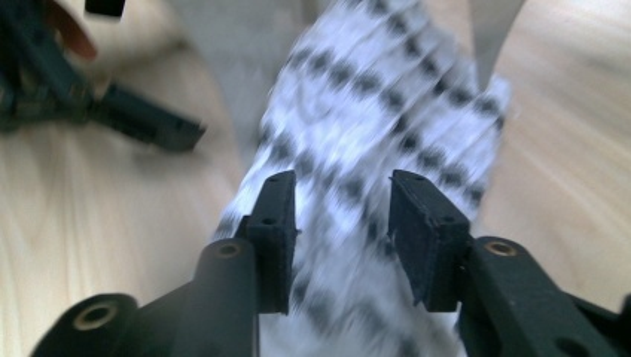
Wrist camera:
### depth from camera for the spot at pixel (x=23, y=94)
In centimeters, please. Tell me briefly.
Around 11.0 cm.

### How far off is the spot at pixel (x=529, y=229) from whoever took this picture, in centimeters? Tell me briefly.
Estimated at 11.9 cm.

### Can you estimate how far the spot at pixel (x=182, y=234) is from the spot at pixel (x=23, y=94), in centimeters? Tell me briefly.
Approximately 7.3 cm.

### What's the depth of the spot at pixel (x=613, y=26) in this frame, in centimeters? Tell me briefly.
It's roughly 17.0 cm from the lens.

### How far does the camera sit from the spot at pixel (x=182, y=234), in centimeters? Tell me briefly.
About 13.4 cm from the camera.

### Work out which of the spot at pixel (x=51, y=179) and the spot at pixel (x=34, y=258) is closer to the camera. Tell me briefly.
The spot at pixel (x=34, y=258).

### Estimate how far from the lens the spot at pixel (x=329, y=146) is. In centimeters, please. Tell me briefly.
It's about 11.7 cm away.

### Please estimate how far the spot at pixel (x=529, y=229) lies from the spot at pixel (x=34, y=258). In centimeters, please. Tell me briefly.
They're about 19.9 cm apart.

